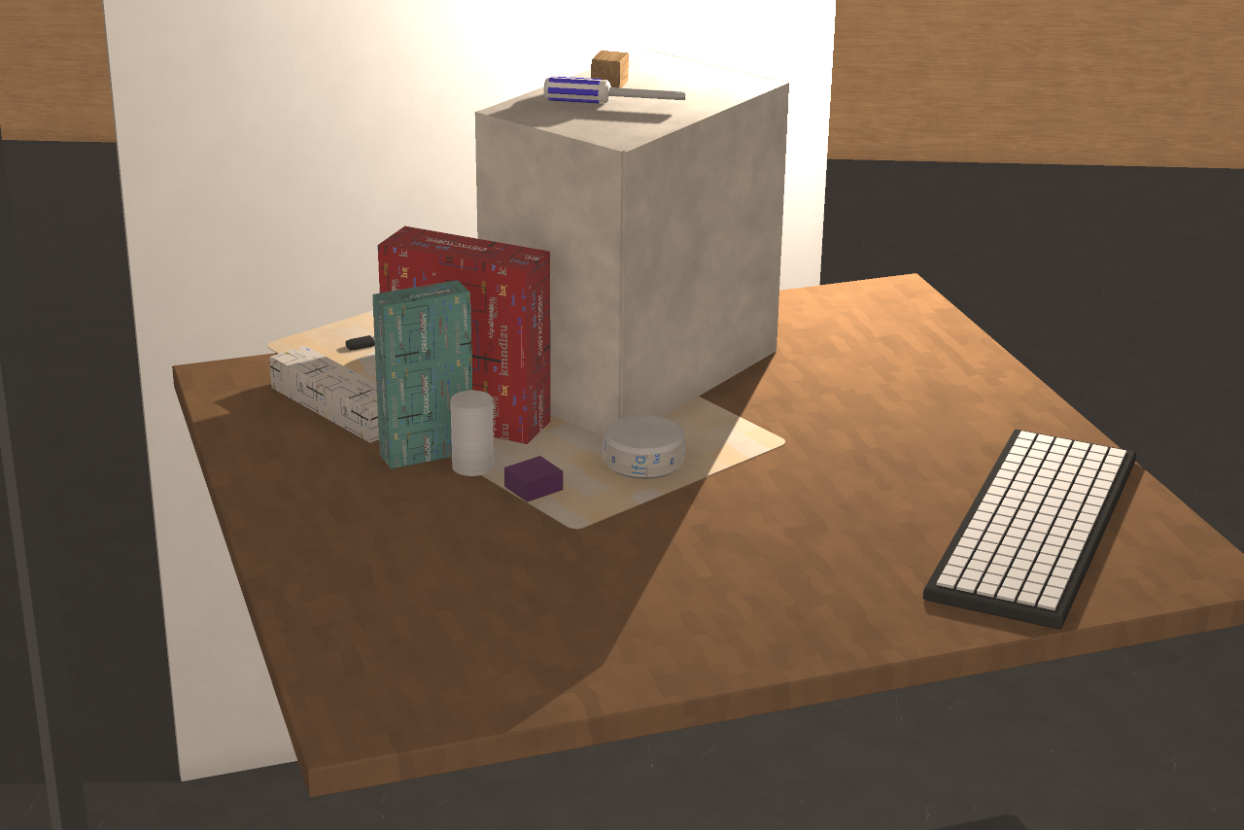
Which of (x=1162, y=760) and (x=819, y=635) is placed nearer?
(x=819, y=635)

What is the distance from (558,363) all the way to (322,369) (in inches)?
10.36

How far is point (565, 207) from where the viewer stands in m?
2.192

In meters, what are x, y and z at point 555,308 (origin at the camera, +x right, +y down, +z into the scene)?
(-0.070, -0.112, 2.252)

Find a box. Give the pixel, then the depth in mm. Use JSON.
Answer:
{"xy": [328, 390], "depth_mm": 2283}

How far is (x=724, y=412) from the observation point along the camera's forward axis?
232.6 cm

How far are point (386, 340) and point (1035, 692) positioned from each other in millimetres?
1515

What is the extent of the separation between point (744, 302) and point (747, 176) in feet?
0.495

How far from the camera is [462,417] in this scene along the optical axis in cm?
216.0

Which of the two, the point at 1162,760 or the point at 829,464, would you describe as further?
the point at 1162,760

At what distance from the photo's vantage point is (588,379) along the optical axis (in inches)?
88.92

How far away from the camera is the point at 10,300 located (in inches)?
58.06

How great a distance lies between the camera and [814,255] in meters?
3.001

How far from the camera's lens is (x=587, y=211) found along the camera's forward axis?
2.175m

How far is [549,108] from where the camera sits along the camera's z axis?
2238 millimetres

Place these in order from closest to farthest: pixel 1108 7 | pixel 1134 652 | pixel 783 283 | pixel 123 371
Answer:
1. pixel 783 283
2. pixel 1134 652
3. pixel 123 371
4. pixel 1108 7

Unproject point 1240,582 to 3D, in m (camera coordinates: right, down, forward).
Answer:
(0.586, 0.159, 2.017)

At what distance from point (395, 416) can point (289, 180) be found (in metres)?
0.638

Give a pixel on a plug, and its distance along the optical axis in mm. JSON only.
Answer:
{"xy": [360, 342], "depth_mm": 2457}
